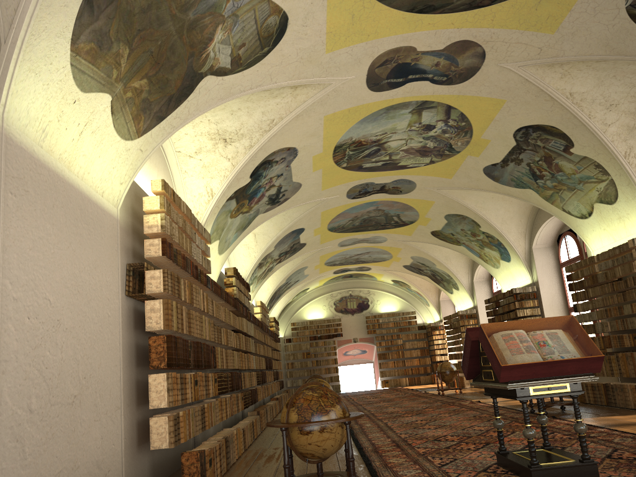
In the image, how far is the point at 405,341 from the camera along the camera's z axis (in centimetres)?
3743

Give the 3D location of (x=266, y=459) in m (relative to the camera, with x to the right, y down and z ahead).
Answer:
(-0.99, 4.06, 10.65)

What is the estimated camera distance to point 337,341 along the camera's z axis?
37.4 meters

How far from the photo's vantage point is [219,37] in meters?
8.01

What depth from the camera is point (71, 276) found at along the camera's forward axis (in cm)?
633

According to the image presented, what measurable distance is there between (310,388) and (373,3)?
20.5 ft

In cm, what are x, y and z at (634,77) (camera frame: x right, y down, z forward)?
(652, -353, 1135)

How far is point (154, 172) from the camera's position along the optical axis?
10747 millimetres

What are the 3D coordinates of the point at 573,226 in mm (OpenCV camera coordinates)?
(7585, -686, 16343)

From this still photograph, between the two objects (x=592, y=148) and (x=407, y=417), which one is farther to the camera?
(x=407, y=417)

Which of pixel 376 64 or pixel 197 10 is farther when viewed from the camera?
pixel 376 64

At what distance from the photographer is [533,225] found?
2027 centimetres

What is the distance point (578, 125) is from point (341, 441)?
380 inches

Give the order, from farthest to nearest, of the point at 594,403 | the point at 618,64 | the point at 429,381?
1. the point at 429,381
2. the point at 594,403
3. the point at 618,64

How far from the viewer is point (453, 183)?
18.2 m

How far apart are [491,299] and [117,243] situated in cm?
1809

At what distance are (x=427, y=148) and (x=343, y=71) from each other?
553cm

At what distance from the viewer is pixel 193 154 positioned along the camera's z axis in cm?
1199

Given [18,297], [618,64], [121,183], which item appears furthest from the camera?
[618,64]

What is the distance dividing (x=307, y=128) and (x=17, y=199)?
27.2 ft

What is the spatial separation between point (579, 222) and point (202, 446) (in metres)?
12.4

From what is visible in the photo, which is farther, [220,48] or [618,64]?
[618,64]

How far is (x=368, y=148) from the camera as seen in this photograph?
15.3 m
